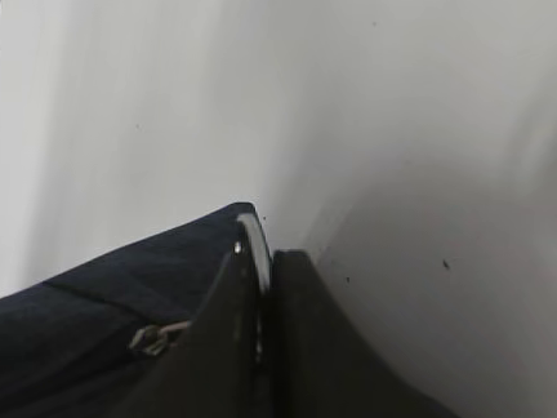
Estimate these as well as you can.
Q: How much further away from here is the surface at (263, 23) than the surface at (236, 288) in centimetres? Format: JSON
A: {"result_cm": 15.4}
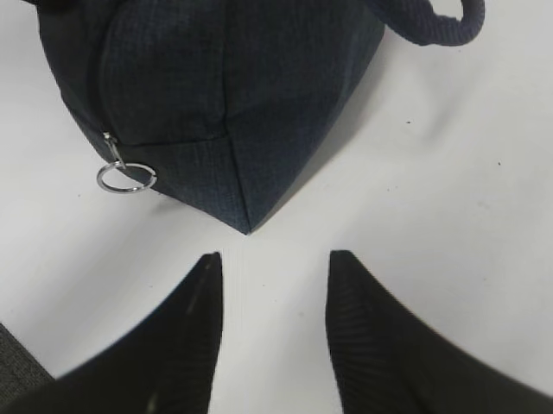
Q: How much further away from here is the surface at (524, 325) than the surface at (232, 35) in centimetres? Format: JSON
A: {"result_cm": 9.0}
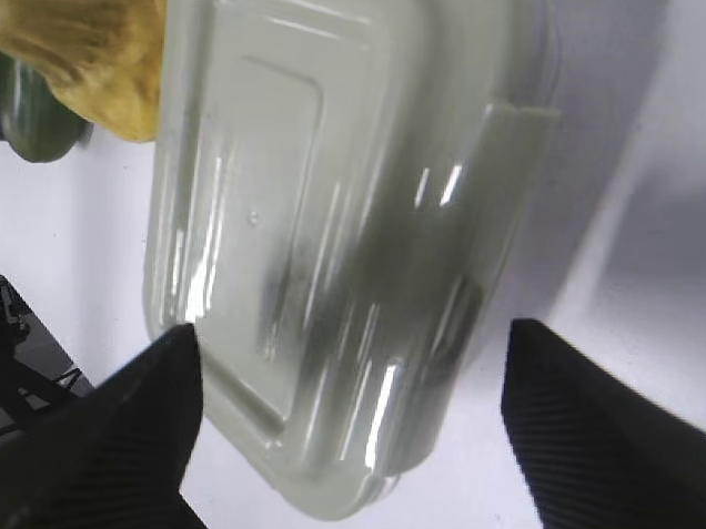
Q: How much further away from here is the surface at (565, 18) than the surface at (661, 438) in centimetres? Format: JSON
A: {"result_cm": 5.6}
